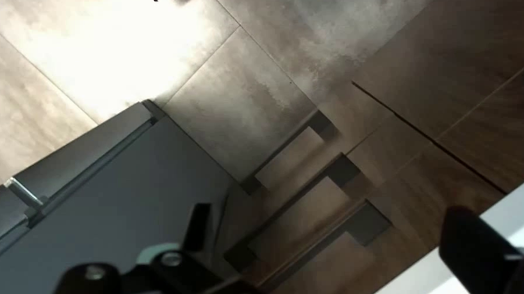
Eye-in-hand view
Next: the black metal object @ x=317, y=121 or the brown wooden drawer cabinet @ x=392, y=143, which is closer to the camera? the brown wooden drawer cabinet
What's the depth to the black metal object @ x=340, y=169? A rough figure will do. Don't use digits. twenty-two inches
